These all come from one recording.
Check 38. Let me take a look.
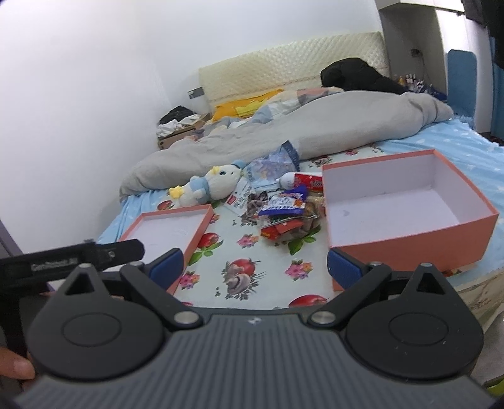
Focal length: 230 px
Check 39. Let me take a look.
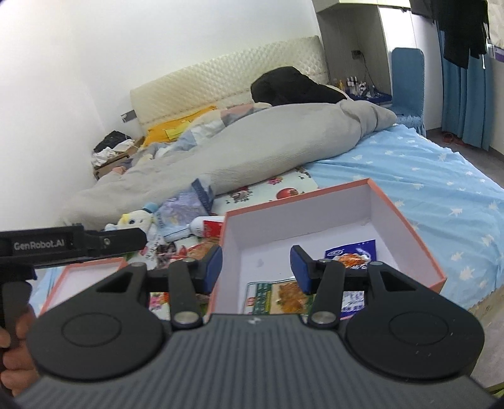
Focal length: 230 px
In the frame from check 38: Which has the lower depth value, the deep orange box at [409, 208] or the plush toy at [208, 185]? the deep orange box
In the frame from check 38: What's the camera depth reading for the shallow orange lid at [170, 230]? 723mm
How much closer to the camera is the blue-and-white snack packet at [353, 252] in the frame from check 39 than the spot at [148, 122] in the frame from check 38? 1510mm
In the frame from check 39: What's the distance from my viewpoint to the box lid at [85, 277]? 588mm
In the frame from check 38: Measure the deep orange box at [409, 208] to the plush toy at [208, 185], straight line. 615mm
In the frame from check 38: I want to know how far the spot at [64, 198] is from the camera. 1007mm
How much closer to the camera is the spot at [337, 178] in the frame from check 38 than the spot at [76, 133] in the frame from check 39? 961mm
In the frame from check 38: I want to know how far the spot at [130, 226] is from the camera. 754mm
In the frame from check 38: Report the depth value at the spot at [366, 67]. 1148mm
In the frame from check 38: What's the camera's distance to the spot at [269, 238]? 547mm
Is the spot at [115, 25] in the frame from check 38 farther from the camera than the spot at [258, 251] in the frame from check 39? yes
